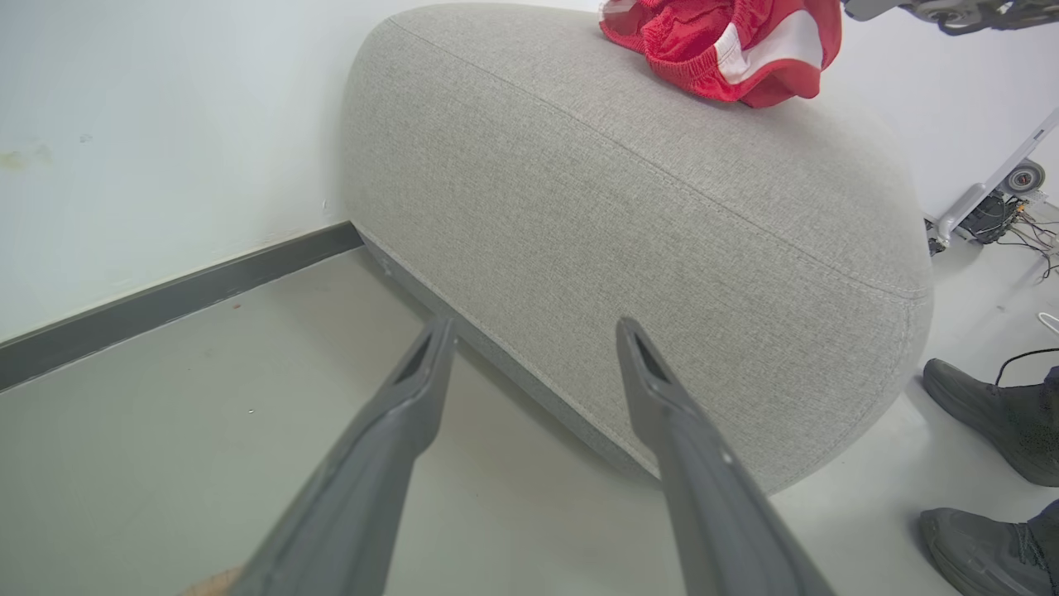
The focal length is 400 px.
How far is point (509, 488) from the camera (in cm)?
40.7
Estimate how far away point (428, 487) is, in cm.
38.5
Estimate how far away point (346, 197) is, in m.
0.44
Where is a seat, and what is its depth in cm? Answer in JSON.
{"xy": [663, 249], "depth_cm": 26.8}
